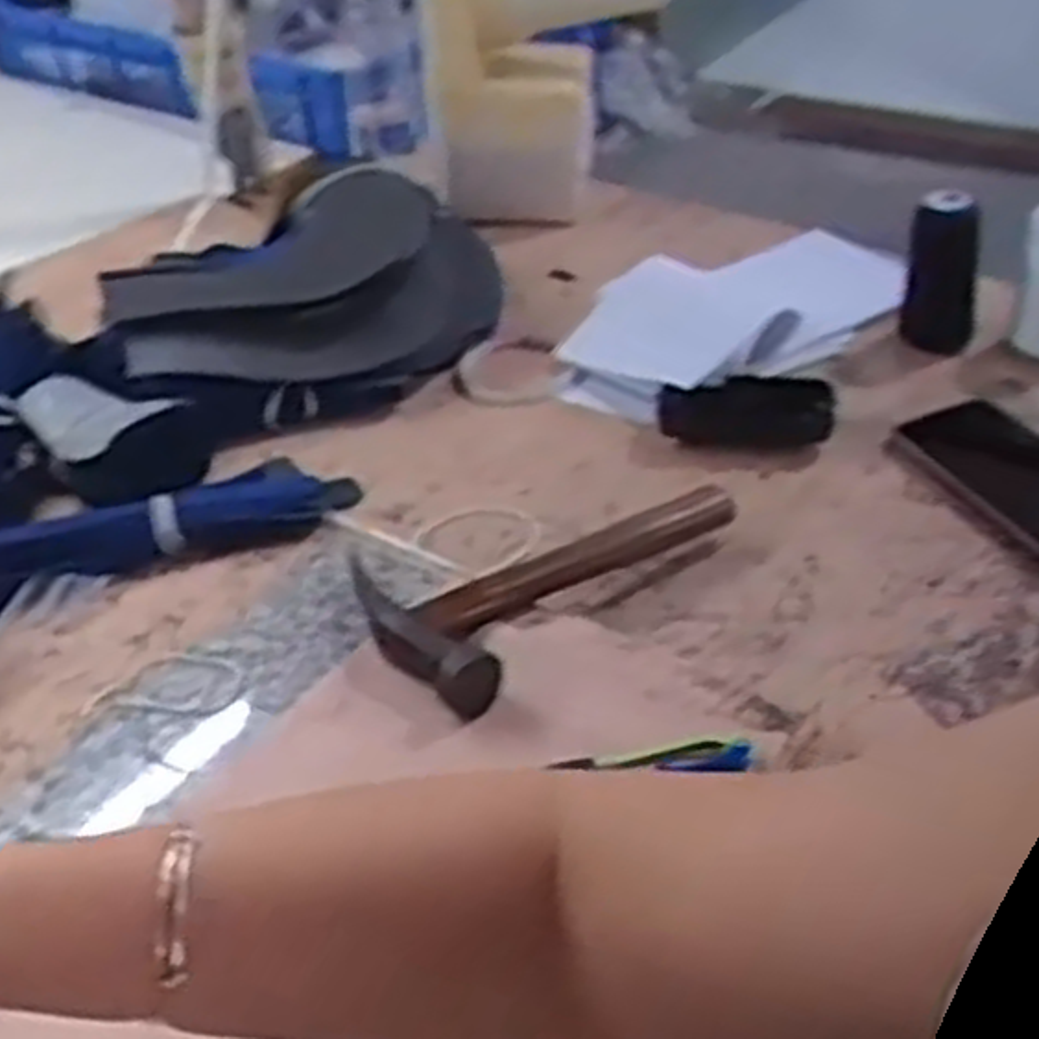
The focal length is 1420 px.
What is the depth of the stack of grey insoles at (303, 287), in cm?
98.2
